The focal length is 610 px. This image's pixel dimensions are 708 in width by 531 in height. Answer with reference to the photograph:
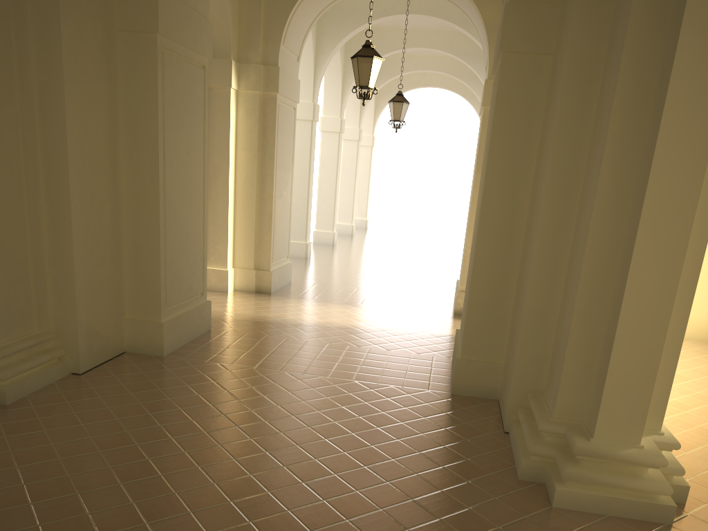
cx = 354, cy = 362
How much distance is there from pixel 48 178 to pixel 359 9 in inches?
455

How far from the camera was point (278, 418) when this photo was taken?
586 cm

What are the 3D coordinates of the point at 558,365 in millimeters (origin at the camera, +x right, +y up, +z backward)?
(1737, -28, -5149)

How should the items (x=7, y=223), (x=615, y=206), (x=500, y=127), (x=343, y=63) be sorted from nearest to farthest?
(x=615, y=206) < (x=7, y=223) < (x=500, y=127) < (x=343, y=63)

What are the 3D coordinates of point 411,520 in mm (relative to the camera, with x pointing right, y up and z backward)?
(405, -1124, -4302)

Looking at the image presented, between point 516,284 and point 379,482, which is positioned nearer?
point 379,482

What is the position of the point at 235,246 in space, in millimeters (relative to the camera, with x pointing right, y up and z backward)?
(-2247, 2191, -11476)

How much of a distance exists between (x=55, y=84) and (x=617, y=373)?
18.5 feet

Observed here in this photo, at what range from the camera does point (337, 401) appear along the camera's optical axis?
643cm

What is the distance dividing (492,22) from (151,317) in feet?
23.9

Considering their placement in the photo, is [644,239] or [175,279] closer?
[644,239]

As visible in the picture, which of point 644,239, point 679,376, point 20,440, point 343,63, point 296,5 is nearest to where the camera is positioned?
point 644,239

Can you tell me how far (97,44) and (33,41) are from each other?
665 millimetres

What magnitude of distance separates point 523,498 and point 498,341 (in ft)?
7.91

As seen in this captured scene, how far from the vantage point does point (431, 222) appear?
3589 cm

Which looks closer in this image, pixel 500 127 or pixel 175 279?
pixel 500 127

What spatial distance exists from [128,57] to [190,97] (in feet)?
3.11

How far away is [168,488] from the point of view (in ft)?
14.6

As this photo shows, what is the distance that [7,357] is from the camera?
5793 mm

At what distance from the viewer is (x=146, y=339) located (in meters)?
7.38

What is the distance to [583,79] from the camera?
502 cm

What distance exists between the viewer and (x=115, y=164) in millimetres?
6743

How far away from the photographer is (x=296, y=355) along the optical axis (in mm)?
7898
